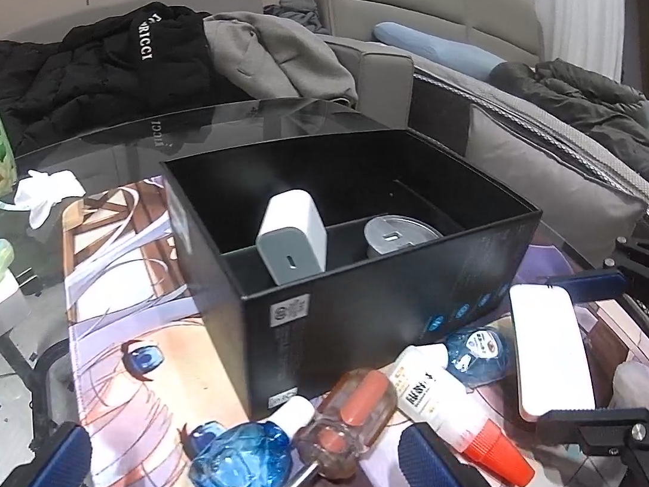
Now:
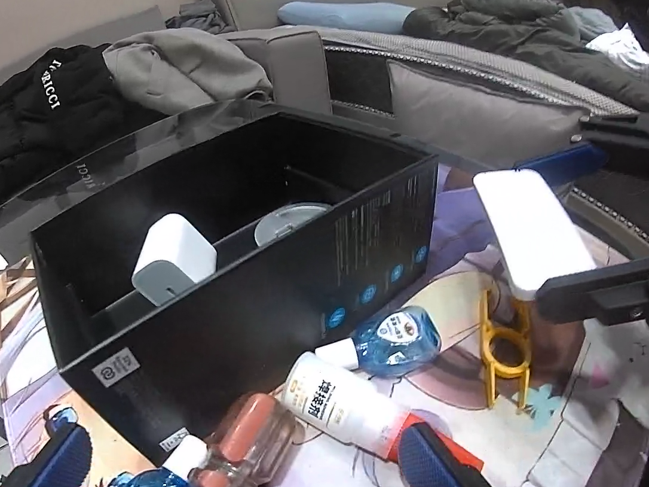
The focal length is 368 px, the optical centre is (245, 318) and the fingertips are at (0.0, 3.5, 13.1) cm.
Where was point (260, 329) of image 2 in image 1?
[376, 317]
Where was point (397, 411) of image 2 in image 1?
[480, 411]
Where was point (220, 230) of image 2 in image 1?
[331, 216]
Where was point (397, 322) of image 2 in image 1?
[482, 338]
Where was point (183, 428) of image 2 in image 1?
[295, 388]
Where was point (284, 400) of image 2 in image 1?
[391, 382]
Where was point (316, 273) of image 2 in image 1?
[428, 282]
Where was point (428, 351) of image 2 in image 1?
[500, 370]
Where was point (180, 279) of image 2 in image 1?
[307, 251]
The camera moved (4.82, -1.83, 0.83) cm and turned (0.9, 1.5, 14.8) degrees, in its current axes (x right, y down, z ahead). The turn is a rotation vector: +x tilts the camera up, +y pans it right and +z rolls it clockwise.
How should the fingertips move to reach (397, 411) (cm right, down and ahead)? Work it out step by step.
In image 1: (480, 411)
Lens distortion: too large to triangulate
Depth by eye: about 12.3 cm
Right of the camera: about 5.5 cm
Down from the camera: about 3.4 cm
From the fingertips = (right, down, depth) - fingertips = (5.5, 3.4, 12.3) - (0.0, 3.5, 13.1) = (5.5, -0.1, -0.8) cm
Would the fingertips close on that exact spot? no
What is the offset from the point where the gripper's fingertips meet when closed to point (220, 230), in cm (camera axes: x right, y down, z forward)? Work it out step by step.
In image 1: (331, 216)
Lens distortion: small
Without the rotation = (331, 216) rotated by (-0.9, -1.5, -14.8) degrees = (293, 205)
Shift in x = 293 - 220 = 73 px
Pixels from centre = 293 - 245 = 48 px
Depth = (focal length * move right - pixels from centre * move ahead) / shift = (368 * 4.82 - 48 * 0.83) / 73 = (1773.76 - 39.84) / 73 = 1733.92 / 73 = 23.8 cm
Right of the camera: about -1.7 cm
Down from the camera: about -5.8 cm
From the fingertips = (right, down, depth) - fingertips = (-1.7, -5.8, 23.8) - (0.0, 3.5, 13.1) = (-1.7, -9.3, 10.7) cm
Would the fingertips close on that exact spot? no
